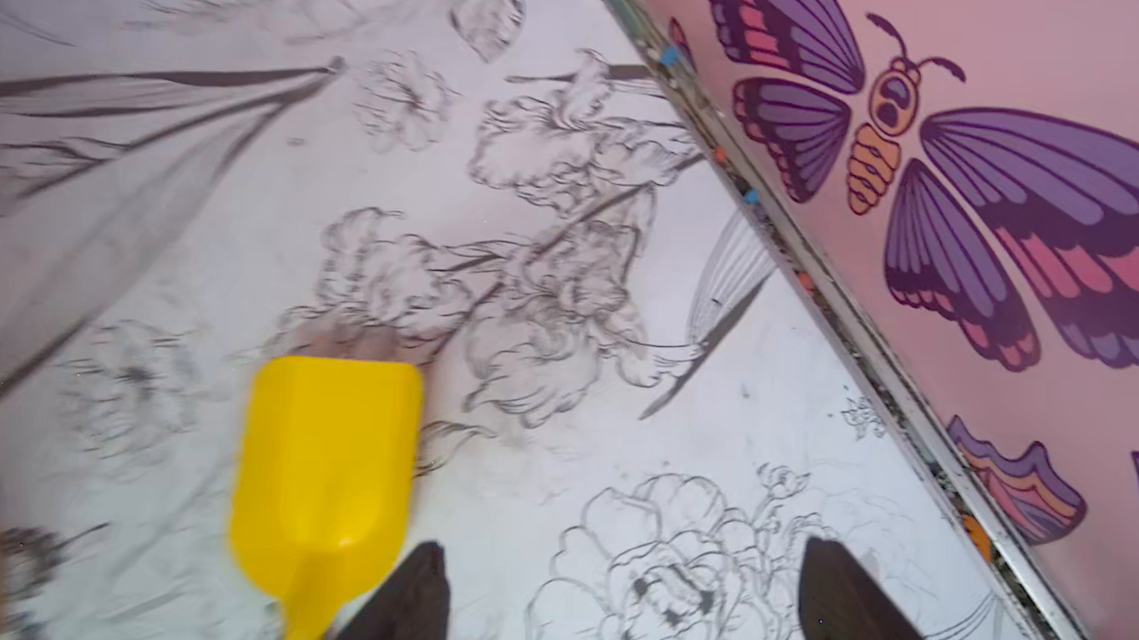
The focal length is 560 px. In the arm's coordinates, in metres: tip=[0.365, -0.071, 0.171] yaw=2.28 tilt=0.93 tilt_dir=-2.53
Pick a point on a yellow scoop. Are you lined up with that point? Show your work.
Yellow scoop: pixel (330, 460)
Where the gripper would land if lowered vertically: (582, 562)
Gap right in the image ≈ -0.107 m
Gap up in the image ≈ 0.035 m
Image right, in the arm's axes = (cos(yaw), sin(yaw)) = (cos(2.28), sin(2.28)) = (-0.651, 0.759)
Image up, in the arm's axes = (-sin(yaw), cos(yaw)) = (-0.759, -0.651)
Move = gap right × image right + gap up × image up = -0.107 × (-0.651, 0.759) + 0.035 × (-0.759, -0.651) = (0.043, -0.104) m
New position = tip + move = (0.365, -0.071) + (0.043, -0.104) = (0.408, -0.175) m
Length of the move = √(0.043² + (-0.104)²) = 0.113 m
Lined up (within 0.02 m)? 0.113 ≥ 0.02, so no
